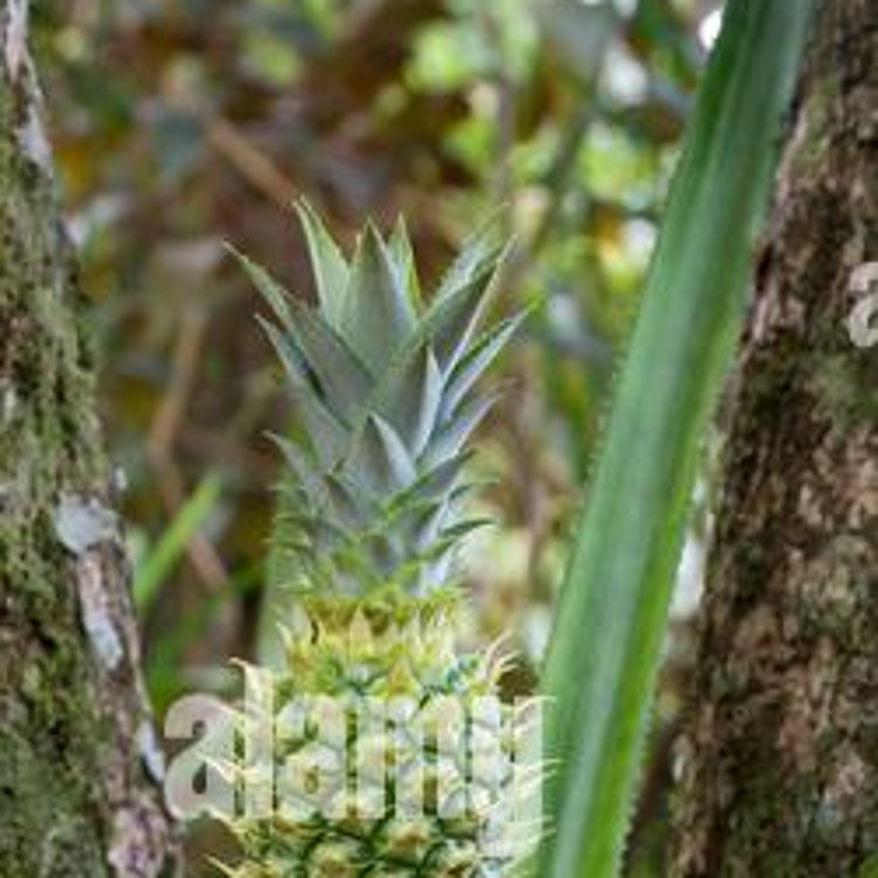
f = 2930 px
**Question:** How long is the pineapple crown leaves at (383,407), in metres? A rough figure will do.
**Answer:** Estimated 0.12 m.

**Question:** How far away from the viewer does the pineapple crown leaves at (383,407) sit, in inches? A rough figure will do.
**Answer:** 37 in, roughly.

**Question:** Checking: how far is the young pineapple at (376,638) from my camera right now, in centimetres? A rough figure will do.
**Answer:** Depth: 94 cm.

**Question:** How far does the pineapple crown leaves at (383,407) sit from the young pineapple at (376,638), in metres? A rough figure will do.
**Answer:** Roughly 0.07 m in a straight line.

